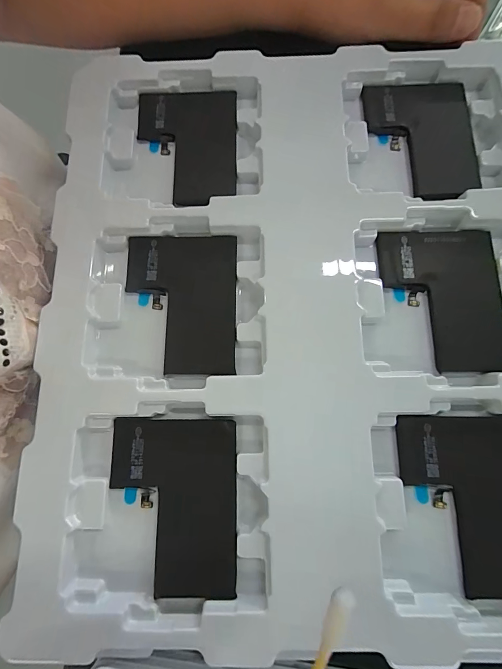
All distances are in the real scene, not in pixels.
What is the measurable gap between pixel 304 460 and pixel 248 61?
23.4 cm

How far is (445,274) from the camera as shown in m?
0.173

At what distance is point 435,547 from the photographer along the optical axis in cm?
14.8

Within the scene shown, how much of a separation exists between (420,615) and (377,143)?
241mm

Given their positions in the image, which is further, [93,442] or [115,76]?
[115,76]

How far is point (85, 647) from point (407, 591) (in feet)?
0.458

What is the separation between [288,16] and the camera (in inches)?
8.01

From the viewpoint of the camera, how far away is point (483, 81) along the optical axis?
0.195 m

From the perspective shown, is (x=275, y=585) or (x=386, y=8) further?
(x=386, y=8)

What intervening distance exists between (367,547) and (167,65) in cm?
28.4

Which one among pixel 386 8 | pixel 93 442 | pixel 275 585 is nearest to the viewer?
pixel 275 585

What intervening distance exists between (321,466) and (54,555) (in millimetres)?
125

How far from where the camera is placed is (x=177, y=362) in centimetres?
16.9

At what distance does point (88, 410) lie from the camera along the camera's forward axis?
155mm

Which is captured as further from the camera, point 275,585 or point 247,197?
point 247,197

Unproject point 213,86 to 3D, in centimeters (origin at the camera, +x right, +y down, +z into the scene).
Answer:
(-2.3, -15.5, 20.2)

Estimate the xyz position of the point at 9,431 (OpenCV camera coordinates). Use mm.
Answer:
(-125, 51, 165)

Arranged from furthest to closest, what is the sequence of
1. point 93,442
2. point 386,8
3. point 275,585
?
1. point 386,8
2. point 93,442
3. point 275,585

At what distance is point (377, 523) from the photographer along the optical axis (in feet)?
0.460

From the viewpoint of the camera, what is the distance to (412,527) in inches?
5.90

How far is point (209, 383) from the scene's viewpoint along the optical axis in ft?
0.514

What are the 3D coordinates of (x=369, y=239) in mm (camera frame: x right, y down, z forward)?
(66, -52, 178)

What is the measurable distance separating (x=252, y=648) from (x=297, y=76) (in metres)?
0.295
